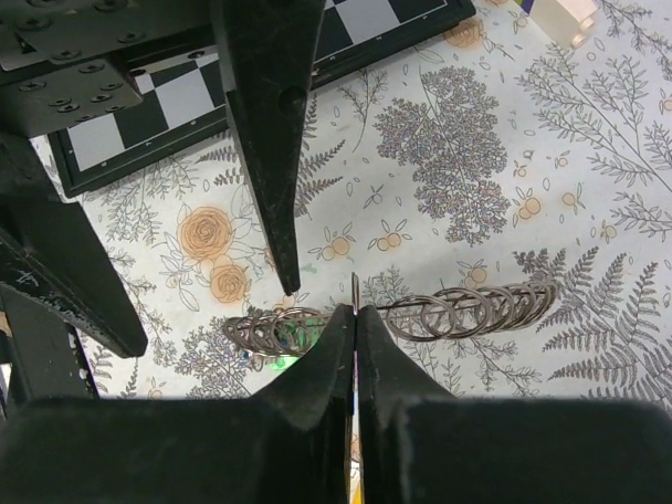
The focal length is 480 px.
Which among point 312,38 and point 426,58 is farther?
point 426,58

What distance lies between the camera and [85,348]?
345mm

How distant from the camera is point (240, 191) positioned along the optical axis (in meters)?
0.35

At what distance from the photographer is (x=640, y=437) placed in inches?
1.20

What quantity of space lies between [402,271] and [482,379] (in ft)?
0.28

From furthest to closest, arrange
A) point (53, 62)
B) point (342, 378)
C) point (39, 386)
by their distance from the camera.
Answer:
point (39, 386), point (53, 62), point (342, 378)

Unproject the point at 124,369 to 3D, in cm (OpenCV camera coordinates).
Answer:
(-14.7, 8.2, 33.8)

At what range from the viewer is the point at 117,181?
36.6 cm

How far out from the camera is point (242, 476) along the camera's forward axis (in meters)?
0.03

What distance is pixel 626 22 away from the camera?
1.084 feet

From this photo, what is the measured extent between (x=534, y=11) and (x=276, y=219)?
11.69 inches

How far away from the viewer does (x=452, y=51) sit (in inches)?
13.62

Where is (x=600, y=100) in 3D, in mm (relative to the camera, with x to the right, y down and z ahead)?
(184, -106, 323)

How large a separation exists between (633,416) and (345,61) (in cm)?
33.7

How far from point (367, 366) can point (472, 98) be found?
291mm

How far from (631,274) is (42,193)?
1.045ft

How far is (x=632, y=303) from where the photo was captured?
0.966 ft

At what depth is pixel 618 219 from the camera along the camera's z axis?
0.31 meters

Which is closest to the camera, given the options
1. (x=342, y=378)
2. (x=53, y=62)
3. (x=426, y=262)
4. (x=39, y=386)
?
(x=342, y=378)

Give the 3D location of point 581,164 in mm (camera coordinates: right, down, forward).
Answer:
(167, -60, 316)

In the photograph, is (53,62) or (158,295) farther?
(158,295)

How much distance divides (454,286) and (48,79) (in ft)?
0.83

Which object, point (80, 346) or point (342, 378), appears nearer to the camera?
point (342, 378)
